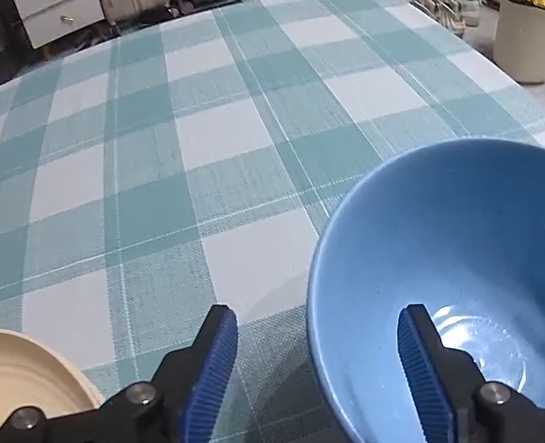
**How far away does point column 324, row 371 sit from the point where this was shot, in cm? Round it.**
about 12 cm

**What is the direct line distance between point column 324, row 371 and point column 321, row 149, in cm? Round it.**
about 24 cm

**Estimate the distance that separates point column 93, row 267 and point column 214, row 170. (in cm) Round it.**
about 12 cm

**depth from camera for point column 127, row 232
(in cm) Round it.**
about 30 cm

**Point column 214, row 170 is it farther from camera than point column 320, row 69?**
no

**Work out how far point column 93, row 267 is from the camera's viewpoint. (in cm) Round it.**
about 28 cm

